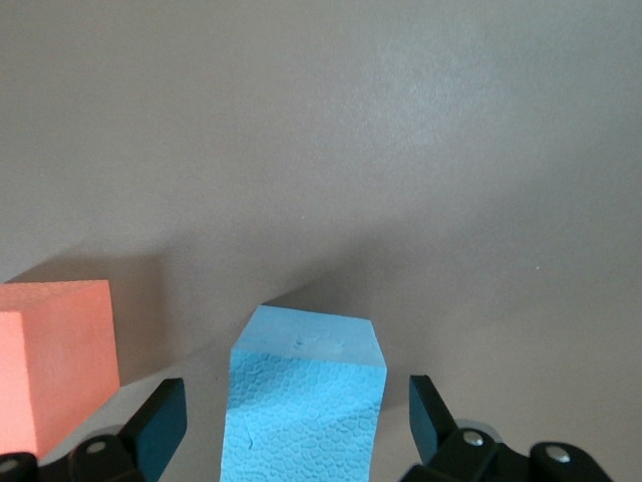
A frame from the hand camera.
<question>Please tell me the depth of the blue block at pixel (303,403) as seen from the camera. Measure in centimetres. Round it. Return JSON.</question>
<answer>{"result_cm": 14}</answer>
